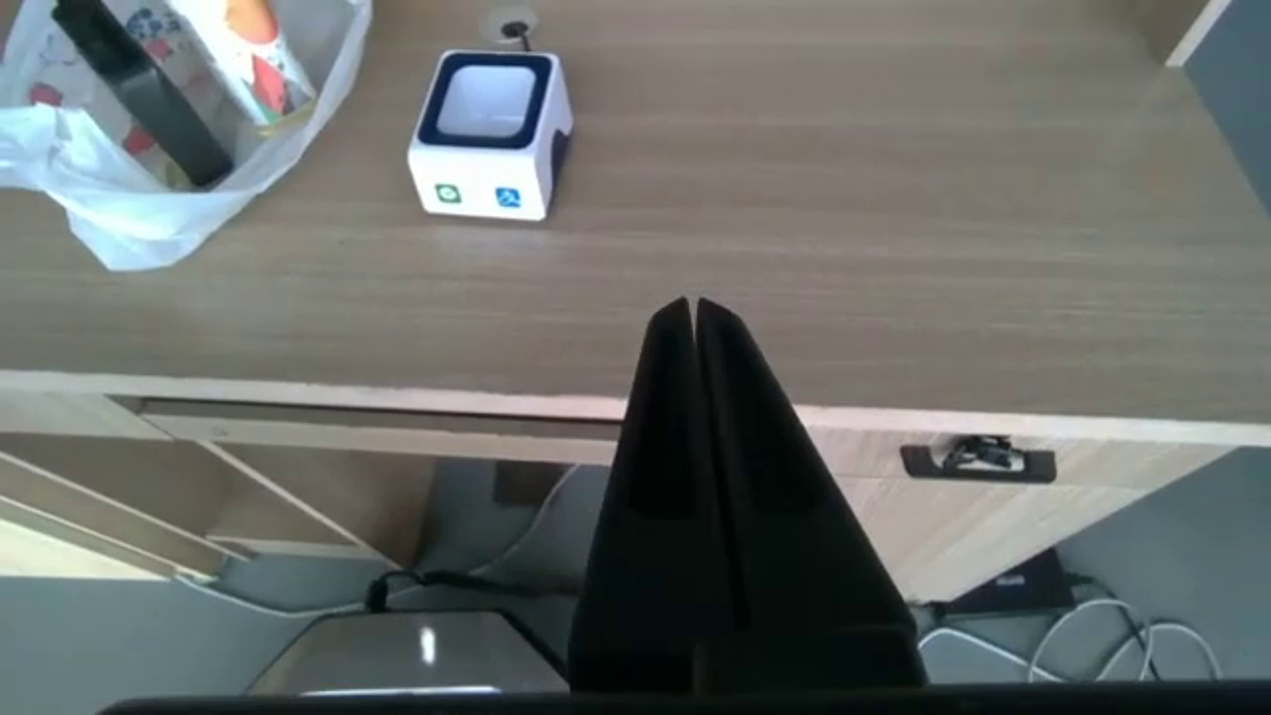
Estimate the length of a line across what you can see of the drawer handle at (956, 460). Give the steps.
Real span ≈ 10.9 cm
Edges: (902, 460), (1055, 460)
Span in pixels = 1055 - 902 = 153 px
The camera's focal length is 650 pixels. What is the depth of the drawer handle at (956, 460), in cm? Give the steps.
Distance = focal length · real span / span in pixels = 650 · 10.9 / 153 = 46.3 cm
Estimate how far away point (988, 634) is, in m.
1.045
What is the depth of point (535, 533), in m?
1.053
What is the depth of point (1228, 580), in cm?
107.0
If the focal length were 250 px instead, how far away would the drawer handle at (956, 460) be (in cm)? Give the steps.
Distance = focal length · real span / span in pixels = 250 · 10.9 / 153 = 17.8 cm
